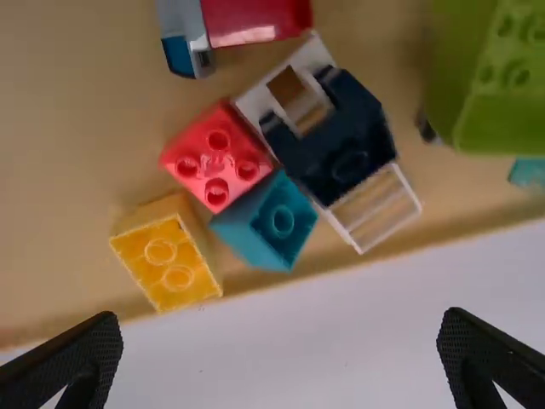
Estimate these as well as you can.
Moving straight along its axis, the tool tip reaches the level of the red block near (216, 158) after 0.055 m.
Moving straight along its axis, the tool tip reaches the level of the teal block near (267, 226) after 0.057 m.
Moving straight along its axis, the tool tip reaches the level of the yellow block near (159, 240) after 0.053 m.
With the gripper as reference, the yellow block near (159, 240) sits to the left.
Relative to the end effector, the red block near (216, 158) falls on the left.
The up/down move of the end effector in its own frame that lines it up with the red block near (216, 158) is 0.033 m up.
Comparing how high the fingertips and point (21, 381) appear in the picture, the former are higher.
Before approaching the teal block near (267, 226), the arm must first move 0.006 m to the left and 0.001 m up.
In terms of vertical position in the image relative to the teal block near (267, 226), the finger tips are further down.
